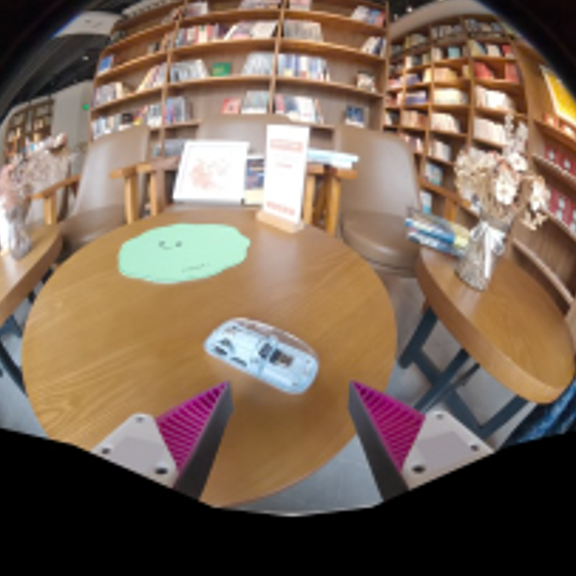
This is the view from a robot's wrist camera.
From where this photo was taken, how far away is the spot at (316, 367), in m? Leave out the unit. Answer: 0.234
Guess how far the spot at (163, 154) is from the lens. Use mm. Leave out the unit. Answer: 1676
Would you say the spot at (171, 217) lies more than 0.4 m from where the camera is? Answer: Yes.
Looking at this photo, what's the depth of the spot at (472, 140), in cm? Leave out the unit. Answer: 151.8
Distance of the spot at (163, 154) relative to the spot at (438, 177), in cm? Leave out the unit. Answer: 300.2
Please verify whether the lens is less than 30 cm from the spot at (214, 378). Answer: Yes.
